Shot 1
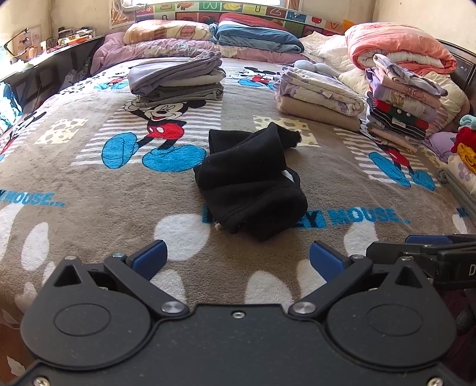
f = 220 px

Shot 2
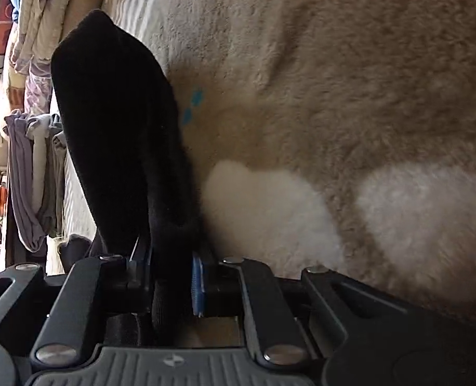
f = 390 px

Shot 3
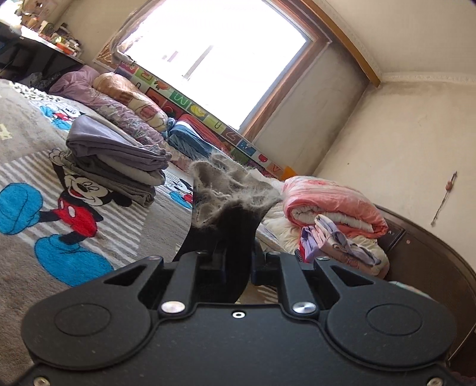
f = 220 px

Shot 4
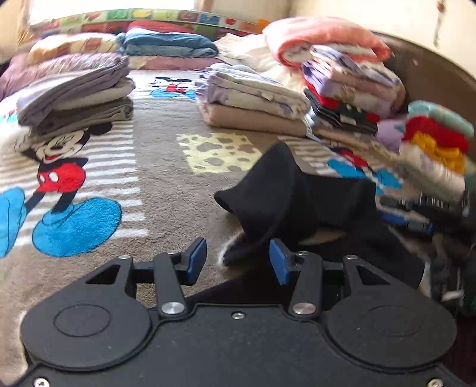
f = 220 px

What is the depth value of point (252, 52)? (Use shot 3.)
Looking through the camera, point (252, 52) is about 174.9 cm away.
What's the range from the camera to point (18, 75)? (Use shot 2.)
The distance from the camera to point (18, 75) is 134.4 cm.
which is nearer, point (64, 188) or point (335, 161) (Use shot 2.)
Between point (64, 188) and point (335, 161), the one that comes first in depth is point (335, 161).
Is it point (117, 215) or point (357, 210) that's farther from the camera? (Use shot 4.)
Of the two, point (117, 215) and point (357, 210), the farther is point (357, 210).
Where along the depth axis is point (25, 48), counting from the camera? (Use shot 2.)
The distance from the camera to point (25, 48) is 46.2 cm.
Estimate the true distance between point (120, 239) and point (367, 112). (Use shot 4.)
The actual distance between point (120, 239) and point (367, 112) is close to 61.6 cm.
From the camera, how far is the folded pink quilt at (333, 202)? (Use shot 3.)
Relative to the camera, the folded pink quilt at (333, 202) sits at a depth of 105.5 cm.
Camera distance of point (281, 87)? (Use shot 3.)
The camera is separated from point (281, 87) by 183.5 cm.
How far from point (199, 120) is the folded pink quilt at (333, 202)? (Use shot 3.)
The direct distance between the folded pink quilt at (333, 202) and point (199, 120) works out to 118.8 cm.
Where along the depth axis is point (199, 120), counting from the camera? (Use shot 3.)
The estimated depth of point (199, 120) from the camera is 168.7 cm.
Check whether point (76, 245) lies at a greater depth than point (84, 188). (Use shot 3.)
Nope.
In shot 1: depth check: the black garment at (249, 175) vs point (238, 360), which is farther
Of the black garment at (249, 175) and point (238, 360), the more distant from the viewpoint is the black garment at (249, 175).
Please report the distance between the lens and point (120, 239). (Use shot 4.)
The depth at point (120, 239) is 19.6 cm.
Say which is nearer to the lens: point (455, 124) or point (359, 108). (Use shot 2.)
Comparing point (455, 124) with point (359, 108), the nearer to the camera is point (455, 124).
